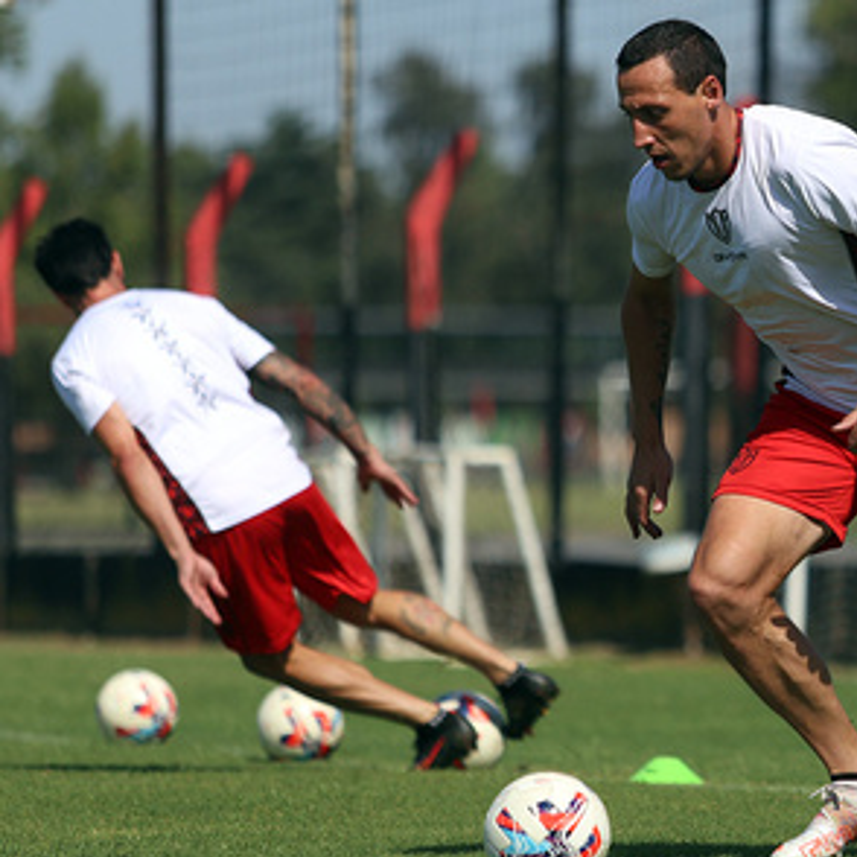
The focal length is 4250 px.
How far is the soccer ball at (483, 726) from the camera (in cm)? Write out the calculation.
Opposite edges: (458, 690), (489, 768)
Actual size ~ 32.8 cm
Apparent size = sqrt((489 - 458)**2 + (768 - 690)**2) = 84 px
Depth = focal length * actual size / apparent size = 4250 * 32.8 / 84 = 1659.5 cm
